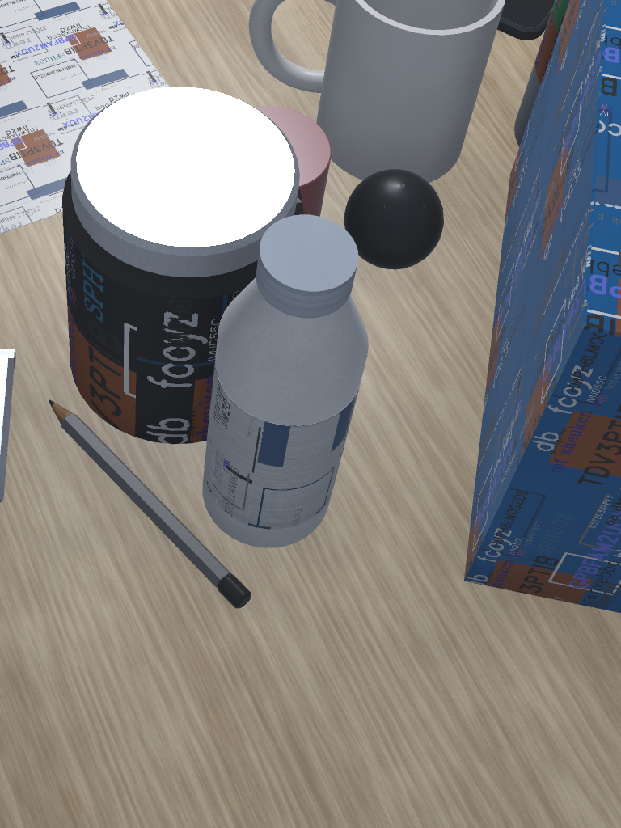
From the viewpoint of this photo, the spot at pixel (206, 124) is 471 millimetres away.
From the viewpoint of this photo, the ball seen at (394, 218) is 565 millimetres away.
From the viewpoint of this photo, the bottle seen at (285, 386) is 430 millimetres away.
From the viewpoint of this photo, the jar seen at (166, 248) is 440 millimetres away.
